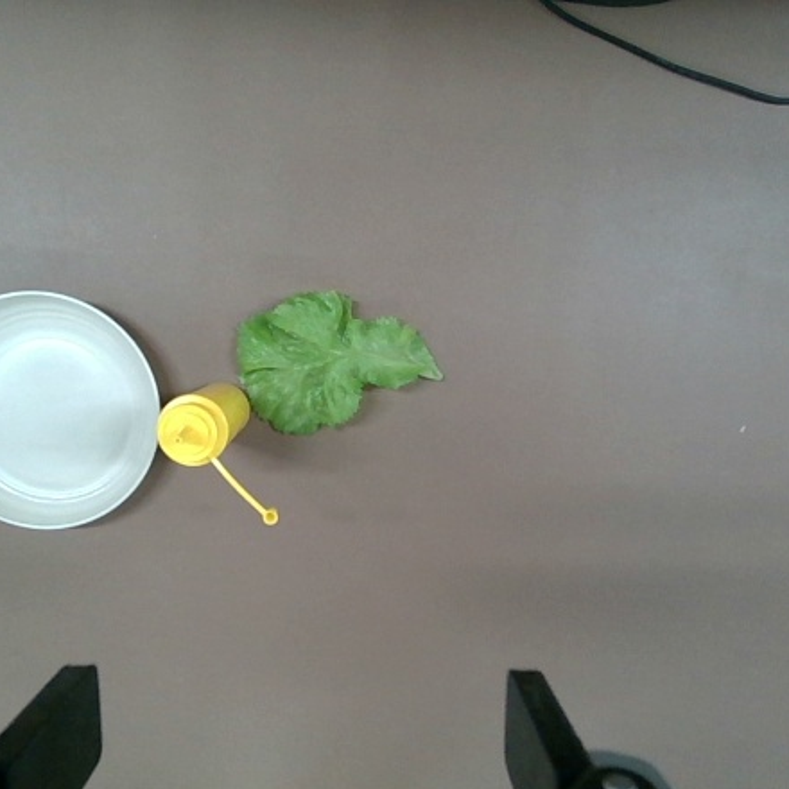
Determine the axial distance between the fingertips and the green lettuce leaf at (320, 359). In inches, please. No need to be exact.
17 inches
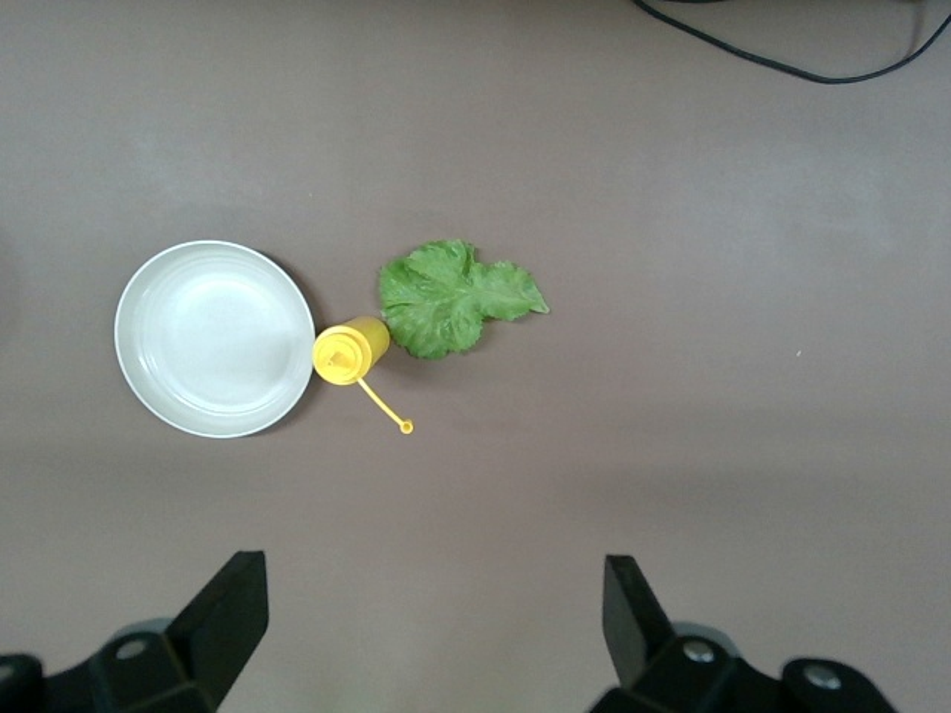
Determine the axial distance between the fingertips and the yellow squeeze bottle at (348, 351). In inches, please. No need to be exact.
11 inches
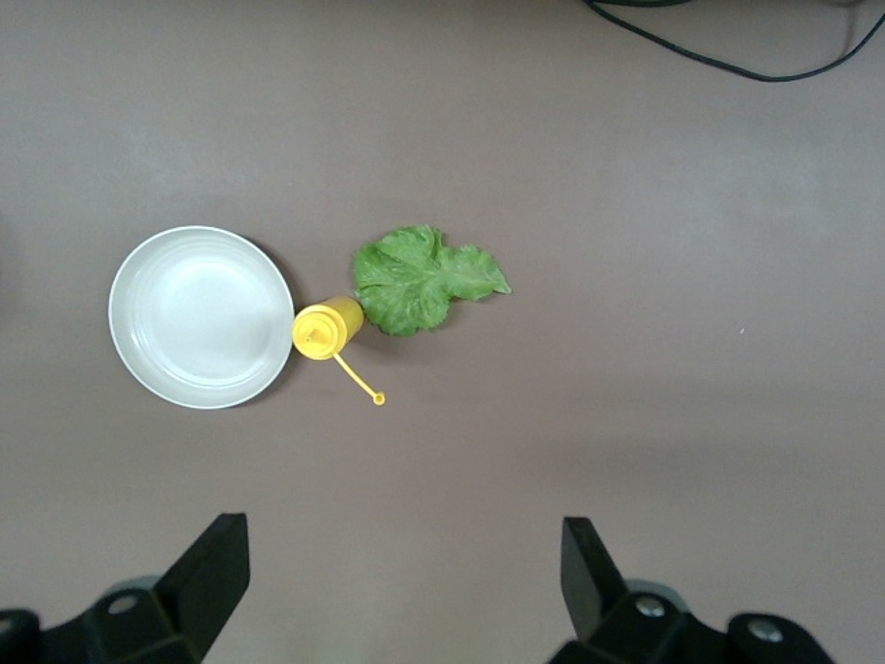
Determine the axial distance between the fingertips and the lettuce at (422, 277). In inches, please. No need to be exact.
17 inches
